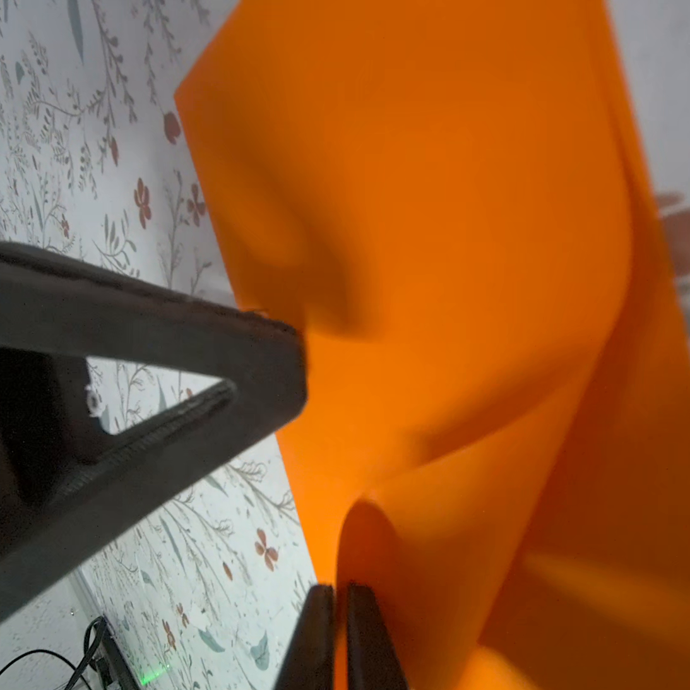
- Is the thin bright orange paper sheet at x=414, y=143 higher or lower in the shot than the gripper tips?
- The thin bright orange paper sheet at x=414, y=143 is higher in the shot.
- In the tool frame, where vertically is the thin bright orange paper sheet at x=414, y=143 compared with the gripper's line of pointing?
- In the tool frame, the up-or-down offset from the tool line to the thin bright orange paper sheet at x=414, y=143 is 8.7 centimeters up.
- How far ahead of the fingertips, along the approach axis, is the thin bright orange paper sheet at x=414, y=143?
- Along where the gripper points, the separation between its tips and the thin bright orange paper sheet at x=414, y=143 is 1.8 centimeters.
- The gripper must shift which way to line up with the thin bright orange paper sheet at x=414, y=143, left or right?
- Compared with the jaws, the thin bright orange paper sheet at x=414, y=143 is off to the right.
